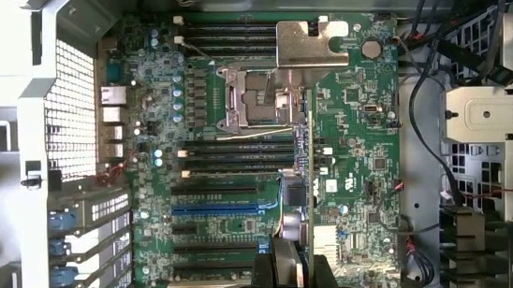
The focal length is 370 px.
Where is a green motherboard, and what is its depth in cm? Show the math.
Location: (221, 185)
Edge pixels: (130, 162), (398, 149)
Apparent size = √((398 − 130)² + (162 − 149)²) = 268 px
Real size ≈ 28.0 cm
Distance = focal length × real size / apparent size = 370 × 28.0 / 268 = 38.7 cm
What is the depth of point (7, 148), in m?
0.36
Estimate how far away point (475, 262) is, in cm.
32.4
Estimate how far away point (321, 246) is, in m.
0.38
